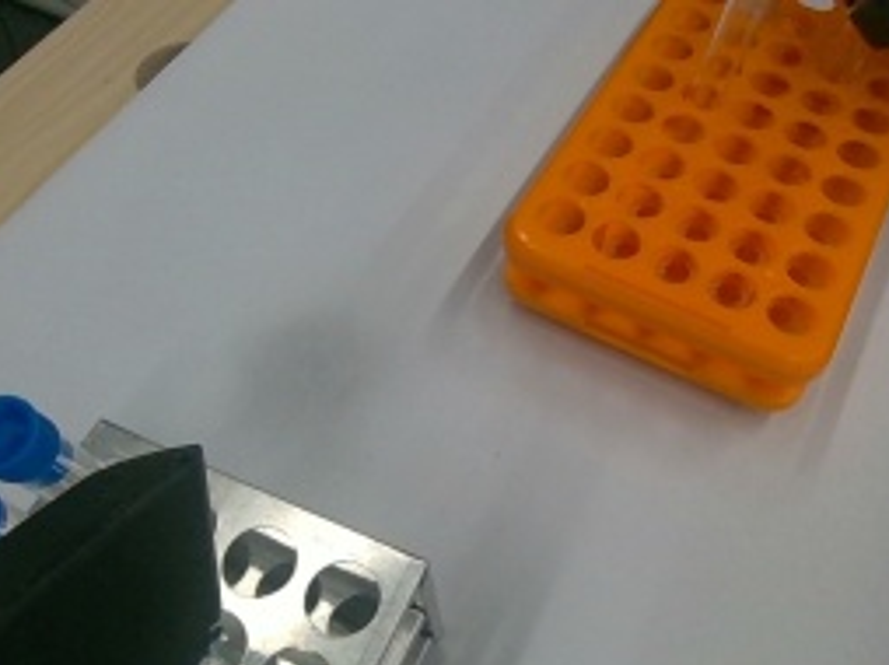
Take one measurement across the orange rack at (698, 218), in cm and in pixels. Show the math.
Actual size ≈ 12.3 cm
Opposite edges: (586, 109), (880, 221)
Apparent size = sqrt((880 - 586)^2 + (221 - 109)^2) = 315 px
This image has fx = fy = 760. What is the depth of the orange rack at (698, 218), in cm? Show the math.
Distance from the camera = focal length * actual size / apparent size = 760 * 12.3 / 315 = 29.7 cm
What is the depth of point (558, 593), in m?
0.265
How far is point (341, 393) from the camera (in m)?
0.299
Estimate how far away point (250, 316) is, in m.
0.314
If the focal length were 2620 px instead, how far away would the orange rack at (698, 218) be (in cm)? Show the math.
Distance from the camera = focal length * actual size / apparent size = 2620 * 12.3 / 315 = 102.3 cm
